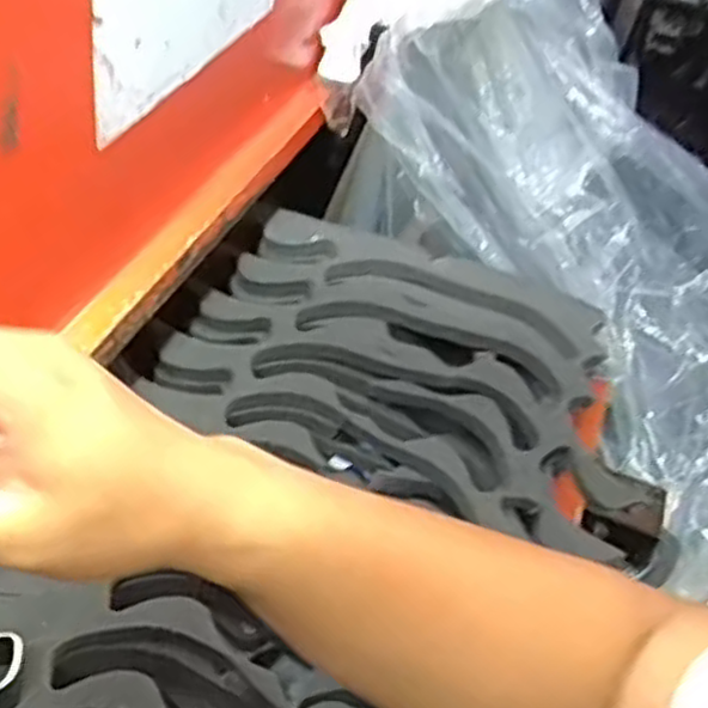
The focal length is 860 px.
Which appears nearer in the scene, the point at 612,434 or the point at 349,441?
the point at 349,441

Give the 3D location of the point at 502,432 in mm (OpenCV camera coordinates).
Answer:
(107, 60, 649)

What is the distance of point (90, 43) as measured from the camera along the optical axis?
44.0 centimetres

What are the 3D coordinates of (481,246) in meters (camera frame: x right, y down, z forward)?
(0.109, -0.092, 0.800)

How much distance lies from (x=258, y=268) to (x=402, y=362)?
15.3 centimetres

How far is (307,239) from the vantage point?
2.537 ft

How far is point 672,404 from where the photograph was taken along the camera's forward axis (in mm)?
850

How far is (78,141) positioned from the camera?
0.458 meters

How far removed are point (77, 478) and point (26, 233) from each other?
8.13 inches

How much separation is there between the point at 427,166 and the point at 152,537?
56.9 centimetres

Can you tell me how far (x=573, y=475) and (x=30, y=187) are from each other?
0.435 meters

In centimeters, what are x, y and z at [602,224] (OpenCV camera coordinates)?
(23.2, -11.9, 87.8)

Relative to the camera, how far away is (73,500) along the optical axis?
25.0cm

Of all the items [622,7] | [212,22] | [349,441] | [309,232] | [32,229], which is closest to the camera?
[32,229]

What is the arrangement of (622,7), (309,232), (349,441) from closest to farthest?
(349,441) → (309,232) → (622,7)

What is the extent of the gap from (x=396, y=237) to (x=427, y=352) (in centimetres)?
14.8

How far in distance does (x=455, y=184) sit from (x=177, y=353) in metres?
0.297

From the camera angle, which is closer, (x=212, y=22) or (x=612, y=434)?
(x=212, y=22)

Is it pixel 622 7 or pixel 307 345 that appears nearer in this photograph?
pixel 307 345

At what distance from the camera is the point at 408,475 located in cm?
62.1

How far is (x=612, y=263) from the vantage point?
0.875 m

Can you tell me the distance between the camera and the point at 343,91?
787 millimetres

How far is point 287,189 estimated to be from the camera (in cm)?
114.1
